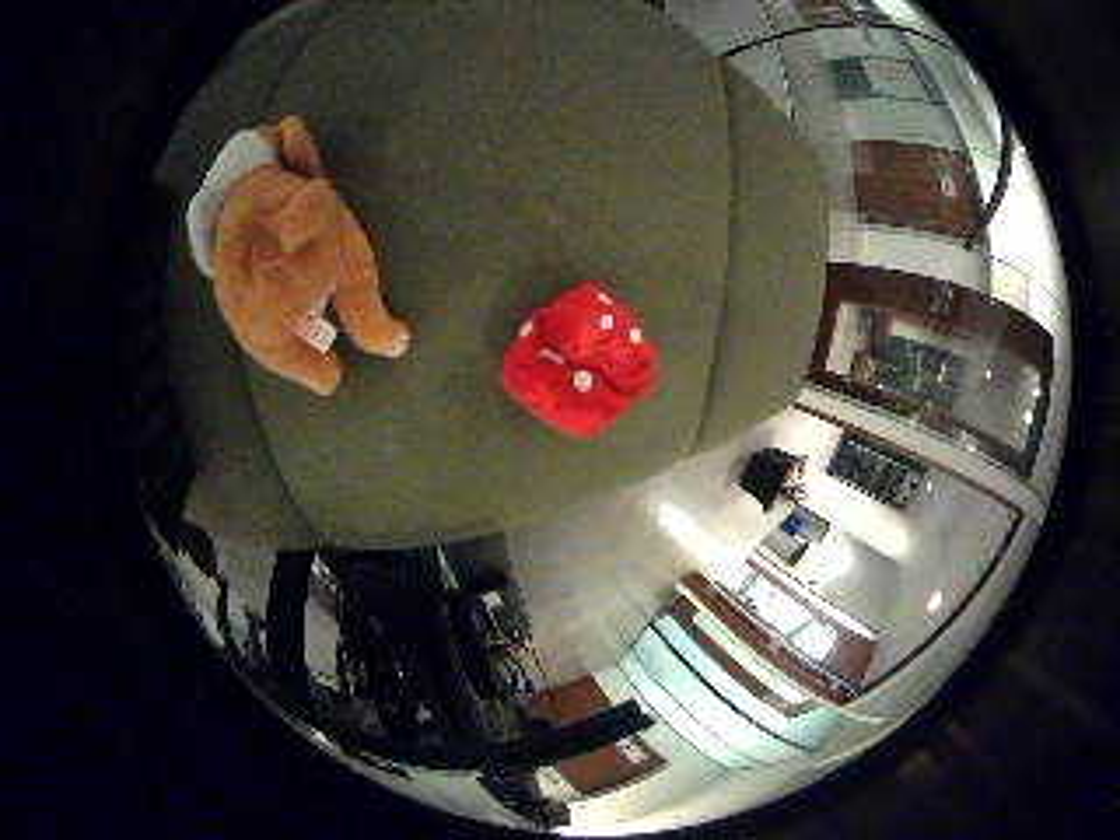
[request] From this photo, how wide is the red toy? Reply in plain English.
[reply] From the image, the width of the red toy is estimated at 104 millimeters.
